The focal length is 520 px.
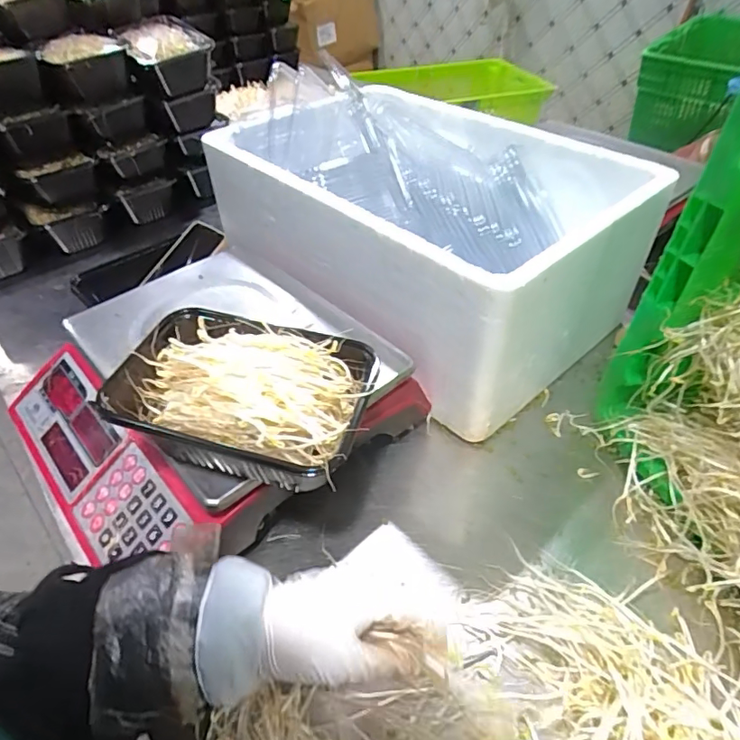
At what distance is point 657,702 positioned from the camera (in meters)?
0.349

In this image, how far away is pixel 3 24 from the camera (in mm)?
846

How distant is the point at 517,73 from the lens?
5.653 ft

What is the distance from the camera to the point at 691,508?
447 mm

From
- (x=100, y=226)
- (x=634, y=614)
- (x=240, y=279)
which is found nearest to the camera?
(x=634, y=614)

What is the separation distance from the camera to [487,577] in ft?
1.425

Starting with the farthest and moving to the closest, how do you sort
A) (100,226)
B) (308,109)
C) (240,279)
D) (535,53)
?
(535,53), (100,226), (308,109), (240,279)

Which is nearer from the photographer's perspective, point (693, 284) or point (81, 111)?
point (693, 284)

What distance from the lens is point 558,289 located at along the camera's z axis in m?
0.459

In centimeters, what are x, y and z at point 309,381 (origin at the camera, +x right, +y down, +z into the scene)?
(-4.4, 0.8, 37.6)

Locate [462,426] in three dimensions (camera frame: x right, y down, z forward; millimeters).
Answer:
(96, 59, 536)

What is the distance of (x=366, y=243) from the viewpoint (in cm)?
50.1

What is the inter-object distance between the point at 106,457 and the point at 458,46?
93.83 inches

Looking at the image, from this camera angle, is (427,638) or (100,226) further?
(100,226)

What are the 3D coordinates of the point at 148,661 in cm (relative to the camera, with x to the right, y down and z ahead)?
(-11.7, 15.4, 27.3)

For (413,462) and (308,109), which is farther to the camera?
(308,109)

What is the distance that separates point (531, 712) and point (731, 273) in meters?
0.367

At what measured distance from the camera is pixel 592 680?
36.6cm

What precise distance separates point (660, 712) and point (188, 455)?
37.5 cm

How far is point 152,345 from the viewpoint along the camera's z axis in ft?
1.348

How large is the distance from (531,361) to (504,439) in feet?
0.297

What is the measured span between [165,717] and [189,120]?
90.0cm

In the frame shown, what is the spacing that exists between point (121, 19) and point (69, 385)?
789 mm
